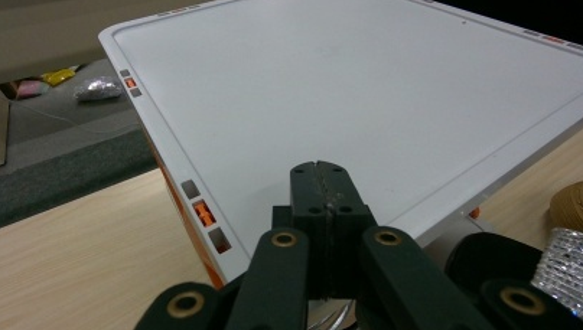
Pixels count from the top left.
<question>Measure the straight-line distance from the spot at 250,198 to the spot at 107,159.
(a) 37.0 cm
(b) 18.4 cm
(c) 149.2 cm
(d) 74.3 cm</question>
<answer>(c) 149.2 cm</answer>
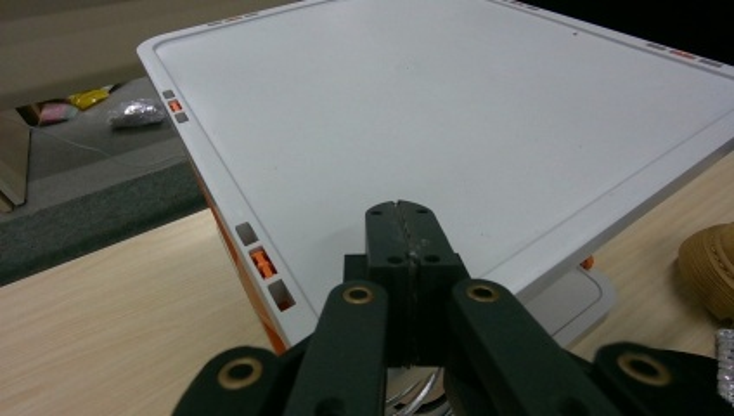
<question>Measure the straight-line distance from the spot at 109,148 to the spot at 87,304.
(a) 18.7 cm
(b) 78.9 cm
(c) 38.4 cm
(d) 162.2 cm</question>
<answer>(d) 162.2 cm</answer>
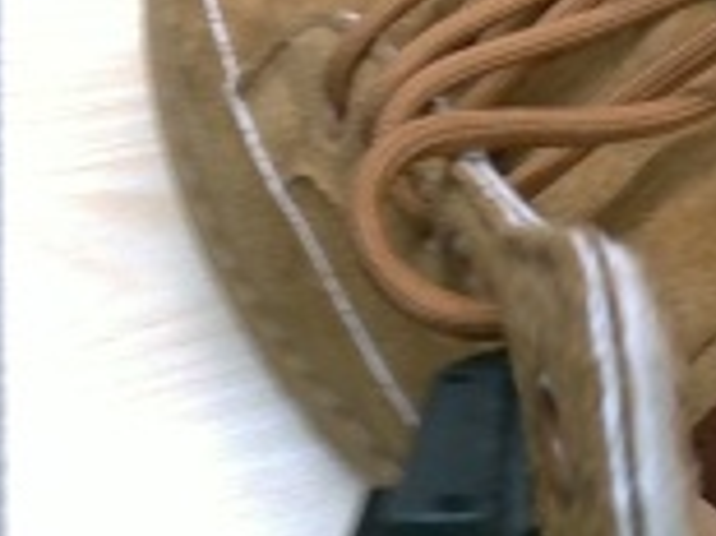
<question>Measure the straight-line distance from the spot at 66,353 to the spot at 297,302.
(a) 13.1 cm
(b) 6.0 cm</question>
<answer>(b) 6.0 cm</answer>
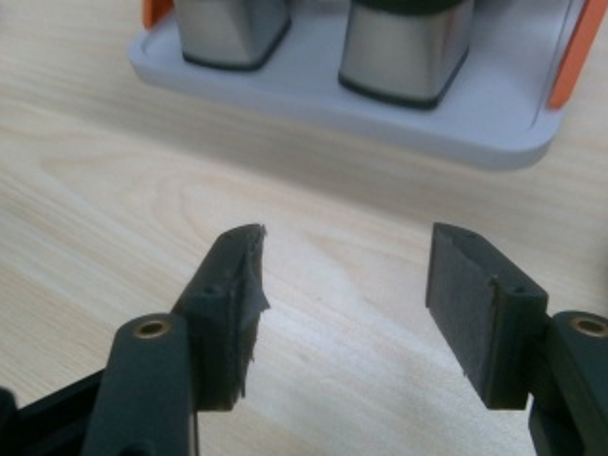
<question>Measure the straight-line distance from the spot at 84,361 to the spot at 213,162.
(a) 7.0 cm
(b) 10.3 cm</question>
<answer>(b) 10.3 cm</answer>
